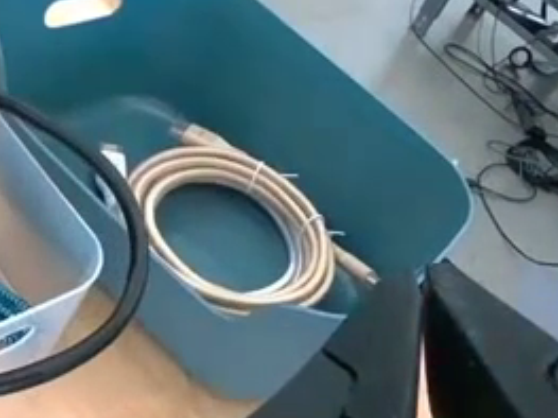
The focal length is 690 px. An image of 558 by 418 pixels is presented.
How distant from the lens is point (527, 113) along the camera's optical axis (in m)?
2.752

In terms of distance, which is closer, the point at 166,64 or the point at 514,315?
the point at 514,315

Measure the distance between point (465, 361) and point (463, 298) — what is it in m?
0.013

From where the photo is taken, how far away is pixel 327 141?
0.482 metres

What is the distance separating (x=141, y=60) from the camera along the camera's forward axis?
510 mm

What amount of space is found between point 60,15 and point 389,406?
452 millimetres

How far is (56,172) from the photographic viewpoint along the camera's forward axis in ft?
1.232

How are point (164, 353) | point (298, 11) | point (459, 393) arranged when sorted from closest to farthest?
1. point (459, 393)
2. point (164, 353)
3. point (298, 11)

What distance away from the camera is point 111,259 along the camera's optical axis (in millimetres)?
387

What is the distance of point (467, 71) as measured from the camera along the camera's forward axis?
2.836 m

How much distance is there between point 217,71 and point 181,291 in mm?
212

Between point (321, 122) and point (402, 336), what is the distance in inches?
16.16

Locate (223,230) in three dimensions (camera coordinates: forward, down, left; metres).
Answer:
(0.487, 0.014, 0.037)

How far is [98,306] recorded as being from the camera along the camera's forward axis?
1.349ft

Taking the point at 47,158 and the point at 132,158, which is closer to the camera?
the point at 47,158

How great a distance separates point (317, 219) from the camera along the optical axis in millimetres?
467

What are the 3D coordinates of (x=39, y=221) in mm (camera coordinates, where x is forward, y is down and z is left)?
(411, 7, 136)

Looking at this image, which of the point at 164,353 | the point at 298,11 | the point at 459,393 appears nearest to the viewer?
the point at 459,393

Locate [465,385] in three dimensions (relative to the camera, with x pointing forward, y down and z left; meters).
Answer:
(0.078, 0.020, -0.022)

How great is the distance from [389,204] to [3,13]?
26.3 cm

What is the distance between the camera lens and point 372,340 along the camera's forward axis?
76mm

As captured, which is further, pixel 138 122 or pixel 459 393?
pixel 138 122

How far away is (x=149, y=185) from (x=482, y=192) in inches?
77.76
